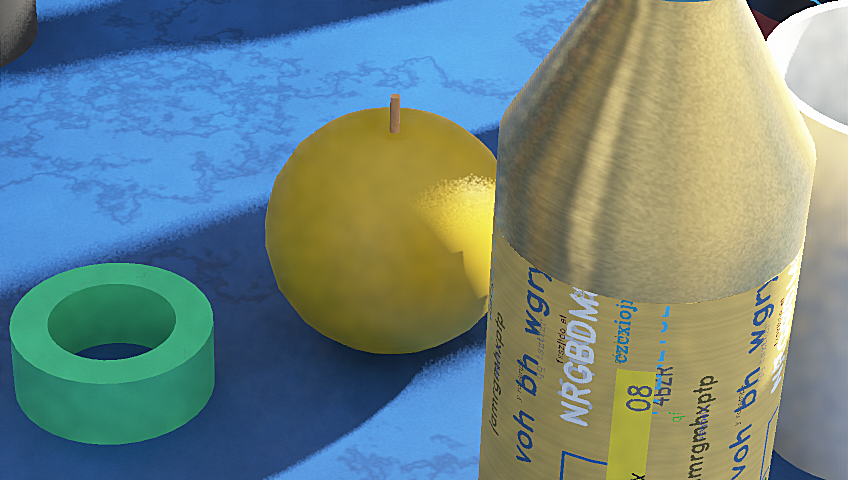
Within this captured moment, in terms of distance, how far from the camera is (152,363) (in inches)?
21.84

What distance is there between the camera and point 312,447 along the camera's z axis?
22.05 inches

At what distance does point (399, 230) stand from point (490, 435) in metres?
0.083

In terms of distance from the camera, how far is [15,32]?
27.78 inches

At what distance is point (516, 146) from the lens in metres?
0.445

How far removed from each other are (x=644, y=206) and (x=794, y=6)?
0.803 ft

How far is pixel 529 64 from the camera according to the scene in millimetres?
717

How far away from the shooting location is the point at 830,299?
1.711 feet

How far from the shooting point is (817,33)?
1.768 ft

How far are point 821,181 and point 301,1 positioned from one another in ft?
0.926

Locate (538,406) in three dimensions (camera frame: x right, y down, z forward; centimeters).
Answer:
(2.3, 3.4, 46.4)

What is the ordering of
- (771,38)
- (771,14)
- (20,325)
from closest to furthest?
(771,38)
(20,325)
(771,14)

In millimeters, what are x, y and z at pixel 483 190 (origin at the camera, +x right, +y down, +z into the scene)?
(15, -12, 566)

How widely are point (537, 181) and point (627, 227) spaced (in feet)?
0.068

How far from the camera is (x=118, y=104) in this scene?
2.264ft

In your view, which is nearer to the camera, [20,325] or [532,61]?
[20,325]

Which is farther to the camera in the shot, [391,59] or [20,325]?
[391,59]

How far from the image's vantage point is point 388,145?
56.4cm

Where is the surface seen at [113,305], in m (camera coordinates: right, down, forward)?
(-0.080, 0.017, 0.585)

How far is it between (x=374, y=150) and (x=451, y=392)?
2.61 inches

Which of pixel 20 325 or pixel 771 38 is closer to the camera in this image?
pixel 771 38

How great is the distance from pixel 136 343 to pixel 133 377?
43mm

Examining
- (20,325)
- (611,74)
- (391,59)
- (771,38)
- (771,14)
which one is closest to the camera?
(611,74)
